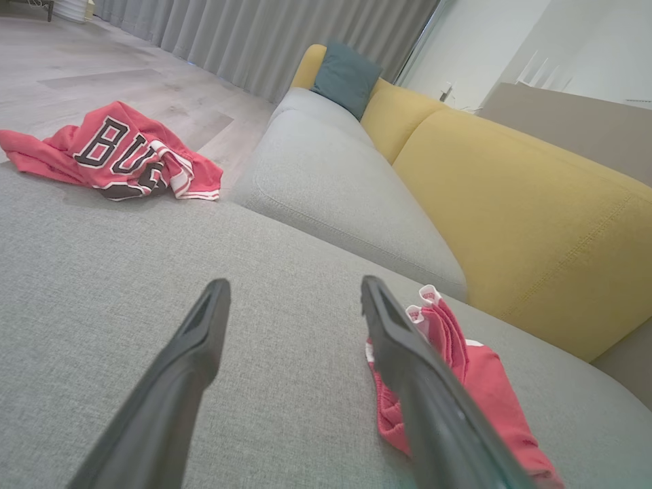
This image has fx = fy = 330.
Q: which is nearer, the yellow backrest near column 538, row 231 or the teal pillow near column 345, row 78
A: the yellow backrest
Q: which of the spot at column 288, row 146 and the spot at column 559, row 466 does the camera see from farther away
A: the spot at column 288, row 146
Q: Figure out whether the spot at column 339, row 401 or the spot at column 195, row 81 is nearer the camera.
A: the spot at column 339, row 401
